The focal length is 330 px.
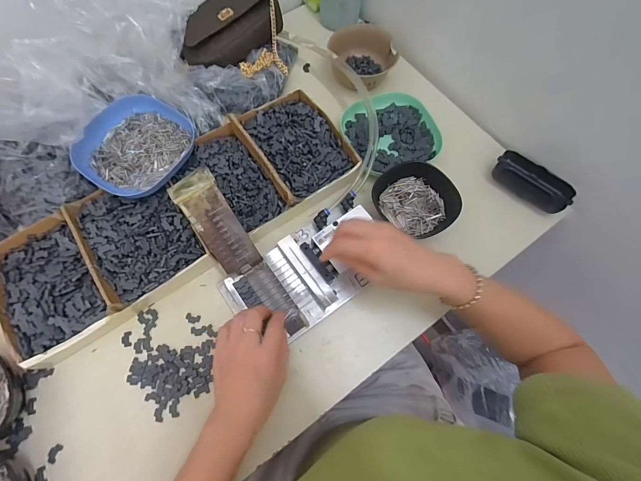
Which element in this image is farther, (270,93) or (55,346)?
(270,93)

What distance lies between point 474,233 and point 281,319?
0.328 m

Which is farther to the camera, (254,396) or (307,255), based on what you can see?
(307,255)

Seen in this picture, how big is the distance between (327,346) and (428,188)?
25.9 centimetres

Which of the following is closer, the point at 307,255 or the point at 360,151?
the point at 307,255

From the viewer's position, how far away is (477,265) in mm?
511

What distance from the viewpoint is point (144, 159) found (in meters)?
0.436

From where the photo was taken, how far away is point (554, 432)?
27.5 centimetres

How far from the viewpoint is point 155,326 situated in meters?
0.415

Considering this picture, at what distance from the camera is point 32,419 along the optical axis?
14.63 inches

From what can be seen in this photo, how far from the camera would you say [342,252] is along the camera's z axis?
34.9cm

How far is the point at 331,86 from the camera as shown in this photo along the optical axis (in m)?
0.562

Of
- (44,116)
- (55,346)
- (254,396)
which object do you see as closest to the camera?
(254,396)

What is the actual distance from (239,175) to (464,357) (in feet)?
1.860

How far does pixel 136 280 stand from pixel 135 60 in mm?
313

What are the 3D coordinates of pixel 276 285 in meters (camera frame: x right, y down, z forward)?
(-0.057, 0.058, 0.419)

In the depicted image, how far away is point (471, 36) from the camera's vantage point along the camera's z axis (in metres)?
0.470

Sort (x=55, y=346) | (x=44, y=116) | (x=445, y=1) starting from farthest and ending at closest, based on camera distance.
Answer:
(x=445, y=1) > (x=44, y=116) > (x=55, y=346)

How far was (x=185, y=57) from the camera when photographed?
51.7 cm

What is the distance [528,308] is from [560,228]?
0.724 feet

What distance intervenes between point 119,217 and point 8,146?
0.579 feet

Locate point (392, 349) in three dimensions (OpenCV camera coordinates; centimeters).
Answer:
(8.8, 13.6, 41.3)

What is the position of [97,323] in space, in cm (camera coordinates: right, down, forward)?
(-26.3, 9.8, 37.5)
